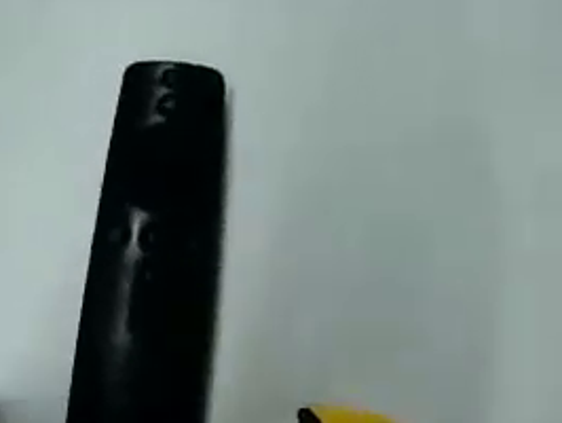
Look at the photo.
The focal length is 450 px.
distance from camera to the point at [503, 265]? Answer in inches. 7.1in
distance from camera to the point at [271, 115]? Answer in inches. 6.8in
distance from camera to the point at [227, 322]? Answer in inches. 5.5in
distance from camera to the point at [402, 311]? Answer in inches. 6.2in
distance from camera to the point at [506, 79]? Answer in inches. 8.8in
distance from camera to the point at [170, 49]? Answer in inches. 6.7in
